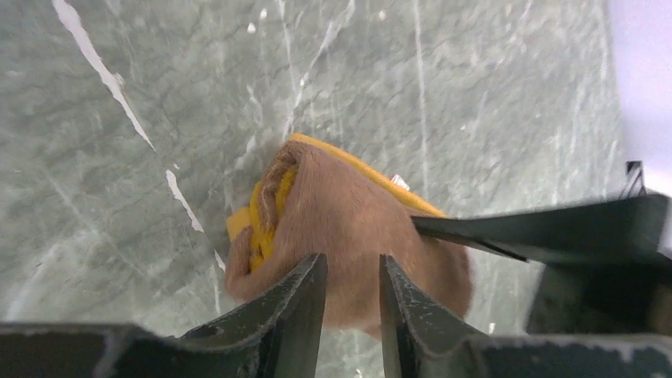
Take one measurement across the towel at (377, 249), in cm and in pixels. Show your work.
Real size ≈ 12.6 cm
Edges: (242, 209), (470, 277)
Size in the image = sqrt((470 - 242)^2 + (277 - 209)^2) = 238 px
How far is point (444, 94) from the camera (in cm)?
28.6
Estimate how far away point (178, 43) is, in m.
0.16
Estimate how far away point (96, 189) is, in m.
0.15
